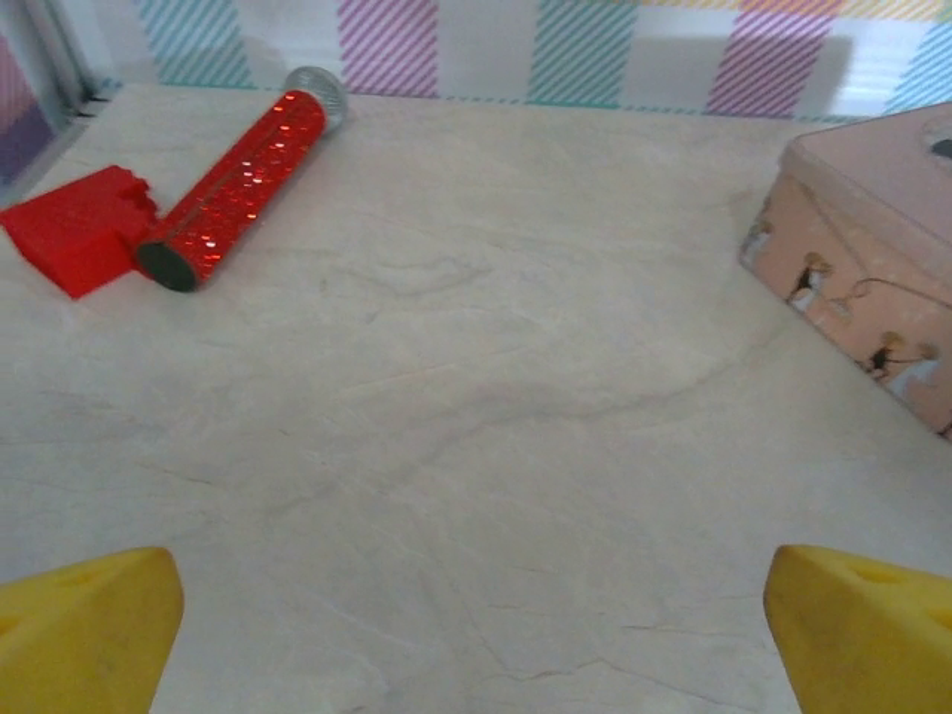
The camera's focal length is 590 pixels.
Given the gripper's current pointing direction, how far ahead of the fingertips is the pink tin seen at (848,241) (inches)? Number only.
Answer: 10
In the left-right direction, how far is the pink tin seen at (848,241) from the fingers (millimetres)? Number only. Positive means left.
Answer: -211
